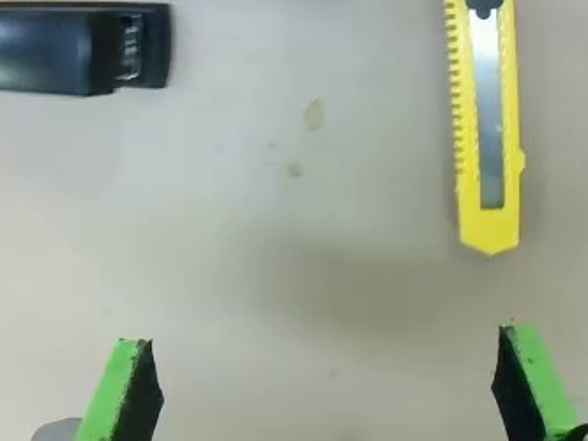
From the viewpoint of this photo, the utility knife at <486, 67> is 21.5 cm away.
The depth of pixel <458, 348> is 25.7 cm.
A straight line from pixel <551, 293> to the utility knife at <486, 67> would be 9.7 cm long.
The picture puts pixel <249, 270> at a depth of 25.8 cm.
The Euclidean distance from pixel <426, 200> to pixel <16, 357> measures 20.7 cm.
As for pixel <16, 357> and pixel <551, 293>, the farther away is pixel <16, 357>.
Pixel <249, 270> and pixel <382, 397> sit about 8.1 cm from each other.
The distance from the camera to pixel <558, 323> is 24.9 cm.
